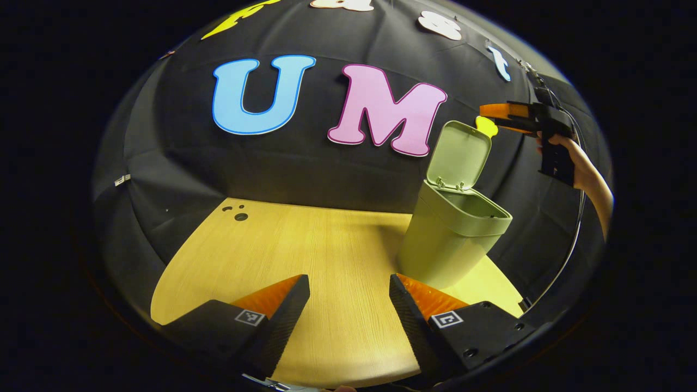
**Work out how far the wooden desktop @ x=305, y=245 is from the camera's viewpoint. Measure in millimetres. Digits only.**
516

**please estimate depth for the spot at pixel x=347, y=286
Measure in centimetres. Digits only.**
40

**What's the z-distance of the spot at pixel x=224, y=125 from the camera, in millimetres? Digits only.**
407

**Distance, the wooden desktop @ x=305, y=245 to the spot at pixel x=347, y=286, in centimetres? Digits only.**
20

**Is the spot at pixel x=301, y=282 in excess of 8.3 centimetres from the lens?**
yes

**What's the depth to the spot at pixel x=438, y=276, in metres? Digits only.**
0.36

